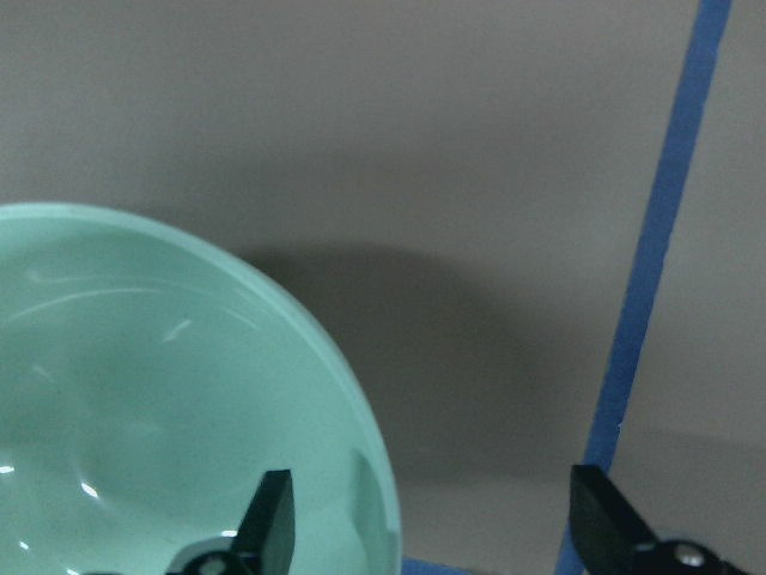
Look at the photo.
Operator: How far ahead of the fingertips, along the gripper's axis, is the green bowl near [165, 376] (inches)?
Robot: 1.1 in.
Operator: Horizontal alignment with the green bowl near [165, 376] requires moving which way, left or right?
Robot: Left.
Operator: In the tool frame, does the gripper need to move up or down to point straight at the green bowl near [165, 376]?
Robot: Up.
